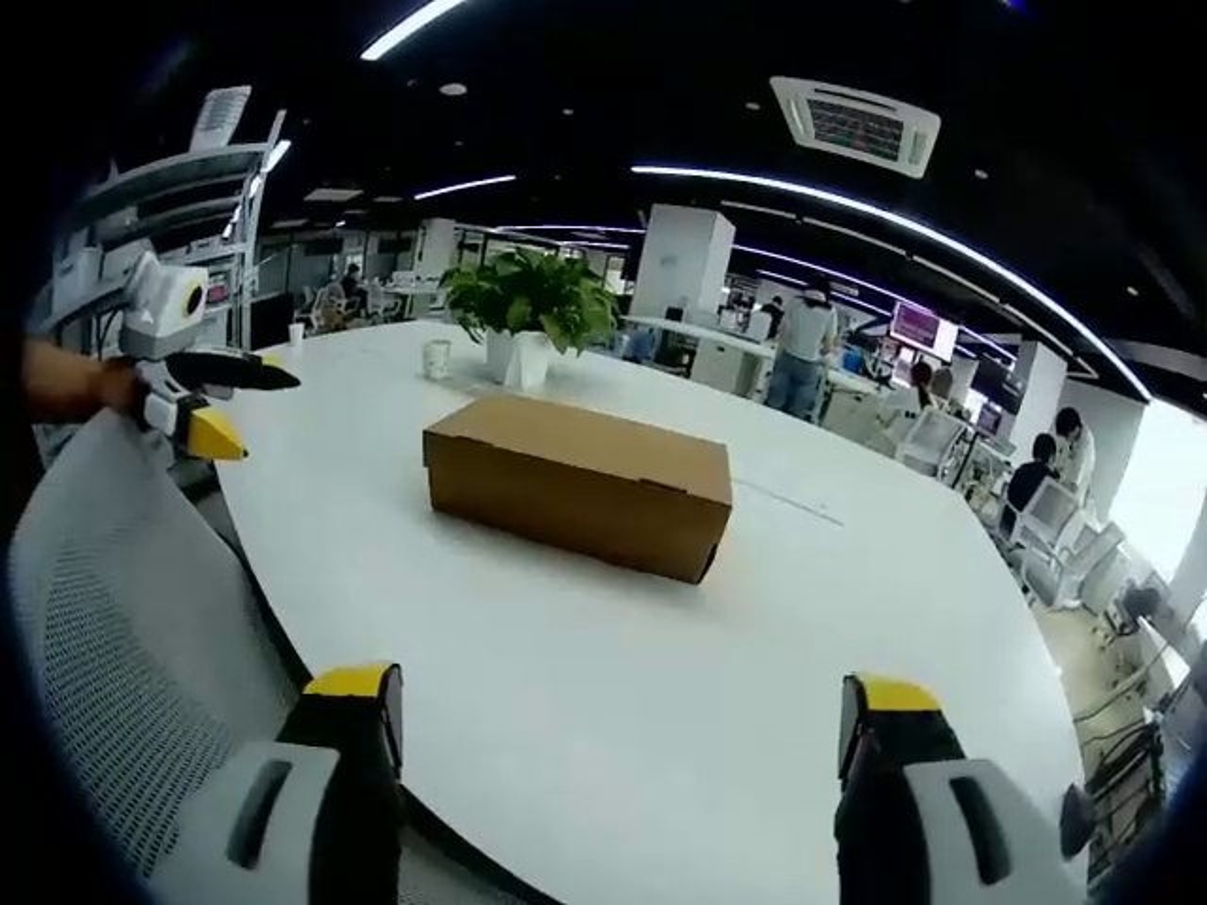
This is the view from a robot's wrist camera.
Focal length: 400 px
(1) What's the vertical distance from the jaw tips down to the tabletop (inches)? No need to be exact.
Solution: 5 inches
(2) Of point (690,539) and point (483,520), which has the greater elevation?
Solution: point (690,539)
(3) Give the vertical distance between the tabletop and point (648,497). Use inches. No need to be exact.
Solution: 3 inches
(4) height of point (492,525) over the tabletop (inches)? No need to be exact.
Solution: 0 inches
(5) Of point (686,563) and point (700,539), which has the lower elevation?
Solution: point (686,563)
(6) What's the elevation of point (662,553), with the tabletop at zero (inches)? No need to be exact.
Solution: 1 inch
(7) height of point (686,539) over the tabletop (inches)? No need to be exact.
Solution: 2 inches
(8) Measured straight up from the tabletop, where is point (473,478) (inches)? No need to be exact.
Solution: 2 inches
